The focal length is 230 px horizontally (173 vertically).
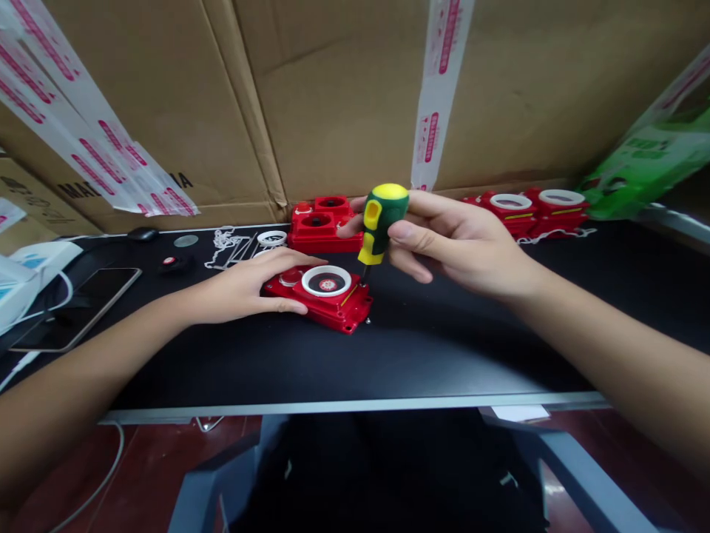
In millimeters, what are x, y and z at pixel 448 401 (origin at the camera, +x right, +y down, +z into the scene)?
(88, 174, 245)

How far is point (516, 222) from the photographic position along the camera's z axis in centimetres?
40.2

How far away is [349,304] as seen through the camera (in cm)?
25.7

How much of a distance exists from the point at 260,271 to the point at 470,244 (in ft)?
0.61

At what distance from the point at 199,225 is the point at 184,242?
64 millimetres

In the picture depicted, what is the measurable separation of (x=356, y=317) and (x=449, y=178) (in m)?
0.37

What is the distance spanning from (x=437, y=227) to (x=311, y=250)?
0.708 ft

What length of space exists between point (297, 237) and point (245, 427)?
3.249 feet

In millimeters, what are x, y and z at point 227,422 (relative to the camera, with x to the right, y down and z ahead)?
(-470, 761, 786)

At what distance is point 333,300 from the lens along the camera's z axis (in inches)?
9.19

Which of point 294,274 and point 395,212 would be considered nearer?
point 395,212

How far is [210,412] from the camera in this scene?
7.95 inches

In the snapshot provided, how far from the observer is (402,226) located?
0.549 ft

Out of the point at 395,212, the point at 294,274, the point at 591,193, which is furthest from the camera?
the point at 591,193

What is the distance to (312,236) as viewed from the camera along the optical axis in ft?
1.16

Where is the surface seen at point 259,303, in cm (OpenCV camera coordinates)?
(-10.2, 5.2, 23.2)

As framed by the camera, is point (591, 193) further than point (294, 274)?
Yes

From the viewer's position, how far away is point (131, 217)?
1.266 feet

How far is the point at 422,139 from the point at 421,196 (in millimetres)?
274

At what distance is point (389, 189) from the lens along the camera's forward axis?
15.3 centimetres

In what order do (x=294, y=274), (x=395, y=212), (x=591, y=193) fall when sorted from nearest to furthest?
(x=395, y=212) < (x=294, y=274) < (x=591, y=193)

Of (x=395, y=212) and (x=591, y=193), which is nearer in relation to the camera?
(x=395, y=212)

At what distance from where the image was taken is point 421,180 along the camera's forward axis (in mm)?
430
